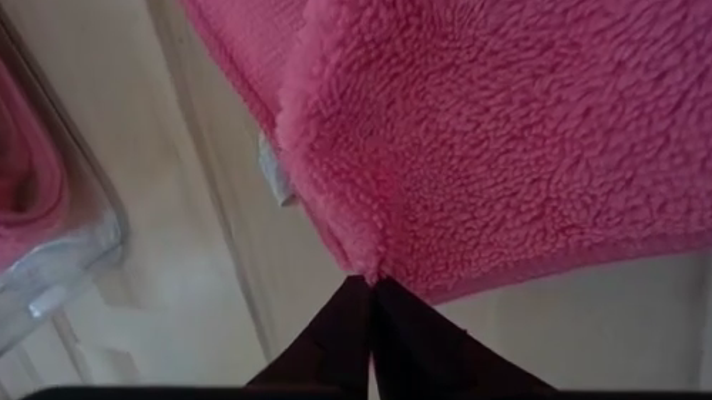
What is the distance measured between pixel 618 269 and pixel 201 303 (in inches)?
5.55

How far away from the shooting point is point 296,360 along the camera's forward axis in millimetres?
64

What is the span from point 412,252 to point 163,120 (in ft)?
0.304

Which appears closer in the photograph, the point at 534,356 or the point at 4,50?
the point at 534,356

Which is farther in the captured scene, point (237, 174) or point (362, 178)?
point (237, 174)

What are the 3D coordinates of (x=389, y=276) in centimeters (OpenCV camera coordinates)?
(0.8, 1.8, 10.5)

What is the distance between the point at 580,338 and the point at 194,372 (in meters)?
0.155

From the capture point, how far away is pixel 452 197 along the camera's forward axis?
110mm

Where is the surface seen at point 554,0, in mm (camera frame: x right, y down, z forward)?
(38, -38, 91)

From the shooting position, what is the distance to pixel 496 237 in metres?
0.109

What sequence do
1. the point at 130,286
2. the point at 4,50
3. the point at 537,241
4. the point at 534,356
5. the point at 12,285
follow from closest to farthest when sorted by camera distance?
1. the point at 537,241
2. the point at 534,356
3. the point at 4,50
4. the point at 130,286
5. the point at 12,285

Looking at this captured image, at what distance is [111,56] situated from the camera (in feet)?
0.480

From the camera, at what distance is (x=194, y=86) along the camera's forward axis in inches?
5.46

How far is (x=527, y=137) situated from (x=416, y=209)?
29mm

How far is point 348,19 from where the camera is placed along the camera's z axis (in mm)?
100

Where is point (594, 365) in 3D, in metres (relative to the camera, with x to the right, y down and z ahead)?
(0.063, 0.044, 0.122)

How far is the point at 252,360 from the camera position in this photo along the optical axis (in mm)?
177

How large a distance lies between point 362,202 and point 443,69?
3.5 cm

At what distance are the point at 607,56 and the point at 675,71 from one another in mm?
12

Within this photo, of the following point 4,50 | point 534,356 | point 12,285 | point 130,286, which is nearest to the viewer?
point 534,356

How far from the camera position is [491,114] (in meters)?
0.102

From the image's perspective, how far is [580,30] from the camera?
9.2 cm

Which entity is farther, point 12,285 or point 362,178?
point 12,285
